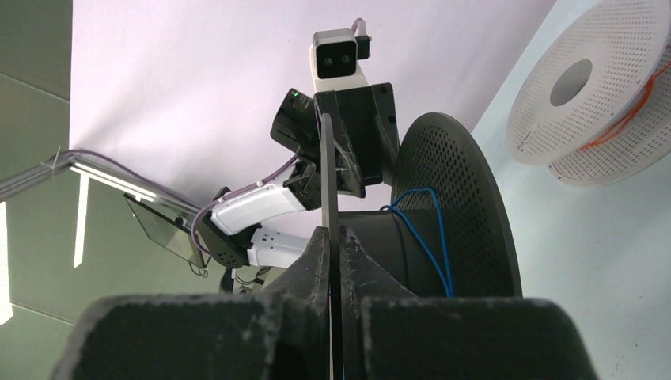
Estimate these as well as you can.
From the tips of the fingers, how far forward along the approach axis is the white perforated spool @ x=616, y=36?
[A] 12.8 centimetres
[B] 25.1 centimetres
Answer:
[B]
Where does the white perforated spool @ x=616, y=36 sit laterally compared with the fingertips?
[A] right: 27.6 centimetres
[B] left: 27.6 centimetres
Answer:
[A]
